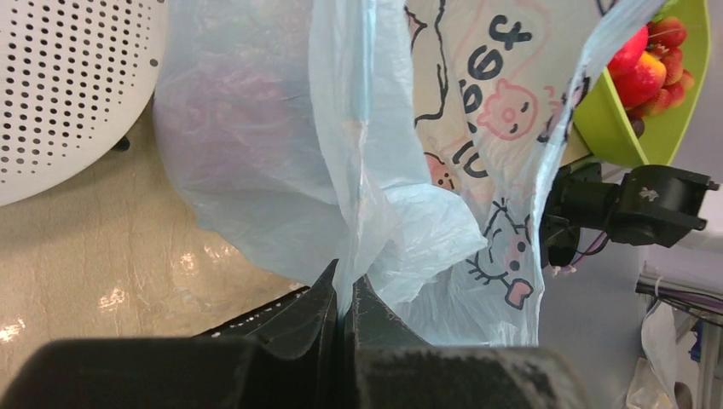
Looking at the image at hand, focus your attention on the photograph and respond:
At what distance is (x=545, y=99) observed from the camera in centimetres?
21.3

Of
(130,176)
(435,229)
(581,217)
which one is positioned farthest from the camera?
(581,217)

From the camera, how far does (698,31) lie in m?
0.549

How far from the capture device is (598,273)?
1.996ft

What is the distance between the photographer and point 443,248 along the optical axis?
0.459 ft

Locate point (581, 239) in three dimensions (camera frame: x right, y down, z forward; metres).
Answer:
(0.329, 0.050, 0.560)

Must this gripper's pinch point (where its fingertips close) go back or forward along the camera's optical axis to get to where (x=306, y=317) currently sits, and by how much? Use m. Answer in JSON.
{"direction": "back", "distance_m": 0.061}

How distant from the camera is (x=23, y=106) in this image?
153 mm

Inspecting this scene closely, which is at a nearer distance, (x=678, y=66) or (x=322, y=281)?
(x=322, y=281)

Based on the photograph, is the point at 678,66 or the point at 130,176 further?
the point at 678,66

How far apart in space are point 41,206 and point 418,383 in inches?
10.26

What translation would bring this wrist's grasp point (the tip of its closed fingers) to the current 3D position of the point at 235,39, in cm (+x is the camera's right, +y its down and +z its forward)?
(-4.9, -9.7, 0.9)

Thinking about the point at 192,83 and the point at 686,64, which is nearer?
the point at 192,83

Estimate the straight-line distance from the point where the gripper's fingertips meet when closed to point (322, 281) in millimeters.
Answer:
35

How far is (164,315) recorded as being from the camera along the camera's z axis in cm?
25.2

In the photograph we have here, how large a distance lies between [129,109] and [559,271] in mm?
554

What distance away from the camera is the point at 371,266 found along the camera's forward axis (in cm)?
12.5

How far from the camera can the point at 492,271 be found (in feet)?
0.724

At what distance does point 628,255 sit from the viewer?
66.9 cm

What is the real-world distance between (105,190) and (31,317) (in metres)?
0.083

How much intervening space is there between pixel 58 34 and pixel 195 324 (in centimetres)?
19.3

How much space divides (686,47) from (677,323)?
26.08 inches

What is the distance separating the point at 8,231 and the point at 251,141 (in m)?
0.156

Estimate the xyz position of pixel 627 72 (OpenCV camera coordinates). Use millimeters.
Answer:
(334, -174, 466)

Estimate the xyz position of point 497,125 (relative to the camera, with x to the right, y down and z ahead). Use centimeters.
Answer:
(8.7, -5.5, 24.5)

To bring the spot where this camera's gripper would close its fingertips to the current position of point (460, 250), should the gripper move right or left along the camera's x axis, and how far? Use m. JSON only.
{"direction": "right", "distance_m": 0.045}

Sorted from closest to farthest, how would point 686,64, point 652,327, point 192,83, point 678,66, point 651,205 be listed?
1. point 192,83
2. point 651,205
3. point 678,66
4. point 686,64
5. point 652,327
